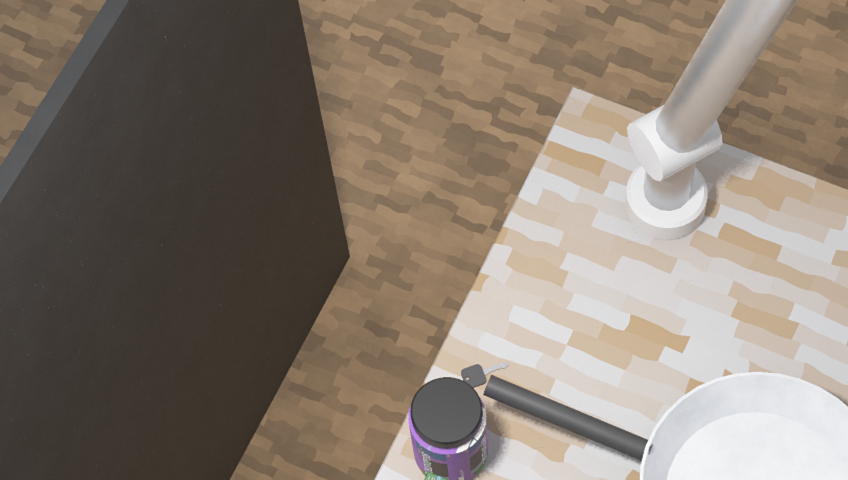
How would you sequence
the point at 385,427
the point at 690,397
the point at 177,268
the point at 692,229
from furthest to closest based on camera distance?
1. the point at 385,427
2. the point at 177,268
3. the point at 692,229
4. the point at 690,397

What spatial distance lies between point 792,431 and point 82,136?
2.488 ft

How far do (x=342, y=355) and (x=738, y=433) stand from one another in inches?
38.73

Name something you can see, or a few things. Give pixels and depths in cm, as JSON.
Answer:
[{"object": "jar", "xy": [448, 429], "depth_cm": 177.6}]

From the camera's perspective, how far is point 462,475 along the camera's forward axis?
1847mm

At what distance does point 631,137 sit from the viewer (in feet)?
6.14

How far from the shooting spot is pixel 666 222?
6.399 ft

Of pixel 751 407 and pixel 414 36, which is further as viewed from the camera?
pixel 414 36

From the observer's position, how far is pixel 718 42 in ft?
5.17

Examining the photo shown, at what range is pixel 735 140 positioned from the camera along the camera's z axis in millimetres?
2883

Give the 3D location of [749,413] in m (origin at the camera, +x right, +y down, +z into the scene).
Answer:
(0.327, 0.175, 1.885)

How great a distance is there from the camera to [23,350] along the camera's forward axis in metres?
1.86

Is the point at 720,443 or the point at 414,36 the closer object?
the point at 720,443

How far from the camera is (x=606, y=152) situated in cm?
203.1

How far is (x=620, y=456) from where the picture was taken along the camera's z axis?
1.88 metres

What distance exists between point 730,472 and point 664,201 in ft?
0.94

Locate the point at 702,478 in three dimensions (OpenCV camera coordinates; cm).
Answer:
(27.6, 23.6, 185.8)

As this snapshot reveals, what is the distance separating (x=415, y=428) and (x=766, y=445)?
362mm
